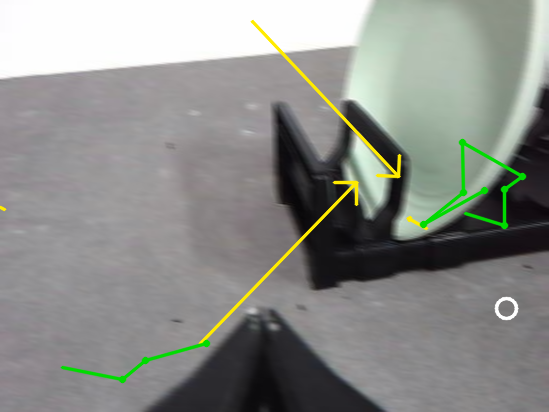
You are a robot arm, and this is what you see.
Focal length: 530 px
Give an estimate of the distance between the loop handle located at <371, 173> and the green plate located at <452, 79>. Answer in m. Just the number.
0.090
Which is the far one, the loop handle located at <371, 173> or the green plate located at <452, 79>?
loop handle
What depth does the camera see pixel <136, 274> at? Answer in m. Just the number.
0.340
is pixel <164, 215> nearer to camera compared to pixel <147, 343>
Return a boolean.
False
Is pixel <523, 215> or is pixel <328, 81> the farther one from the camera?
pixel <328, 81>
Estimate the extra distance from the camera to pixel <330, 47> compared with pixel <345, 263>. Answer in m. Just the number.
0.456
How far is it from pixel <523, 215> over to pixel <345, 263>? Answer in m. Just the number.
0.141
